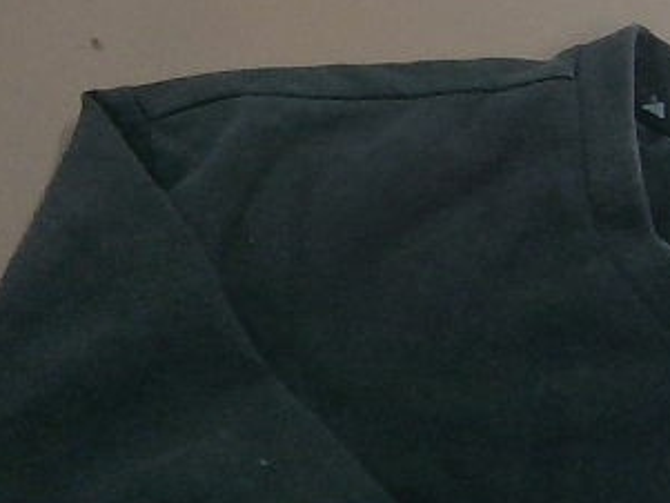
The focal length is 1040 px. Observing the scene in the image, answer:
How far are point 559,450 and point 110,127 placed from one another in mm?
139

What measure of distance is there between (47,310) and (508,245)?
0.110 meters

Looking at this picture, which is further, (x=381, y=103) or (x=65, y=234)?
(x=381, y=103)

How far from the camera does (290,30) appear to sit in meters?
0.298

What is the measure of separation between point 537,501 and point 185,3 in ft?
0.563

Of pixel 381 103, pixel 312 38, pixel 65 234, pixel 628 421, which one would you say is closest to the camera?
pixel 628 421

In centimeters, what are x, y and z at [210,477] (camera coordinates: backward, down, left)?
(-22.7, 4.8, 2.7)

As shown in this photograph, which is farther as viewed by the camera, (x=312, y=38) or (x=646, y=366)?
(x=312, y=38)

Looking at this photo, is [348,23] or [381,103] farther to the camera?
[348,23]

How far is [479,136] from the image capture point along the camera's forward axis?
0.884ft

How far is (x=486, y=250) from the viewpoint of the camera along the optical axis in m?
0.255

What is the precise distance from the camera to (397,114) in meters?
0.273

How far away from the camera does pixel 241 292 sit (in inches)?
9.69

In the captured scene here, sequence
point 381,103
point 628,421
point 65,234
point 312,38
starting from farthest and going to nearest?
1. point 312,38
2. point 381,103
3. point 65,234
4. point 628,421

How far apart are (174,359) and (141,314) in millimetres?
14

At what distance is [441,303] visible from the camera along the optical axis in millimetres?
248

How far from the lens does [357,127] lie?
27.1cm

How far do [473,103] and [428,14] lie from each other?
0.042 meters

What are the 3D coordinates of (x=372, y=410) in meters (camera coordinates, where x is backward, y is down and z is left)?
(-0.236, 0.036, -0.009)

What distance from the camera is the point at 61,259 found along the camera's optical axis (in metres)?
0.251

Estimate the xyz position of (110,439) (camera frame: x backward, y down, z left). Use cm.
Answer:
(-23.0, 4.0, 4.8)

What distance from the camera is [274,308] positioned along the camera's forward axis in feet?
0.806

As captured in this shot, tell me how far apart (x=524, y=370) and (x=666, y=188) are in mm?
66
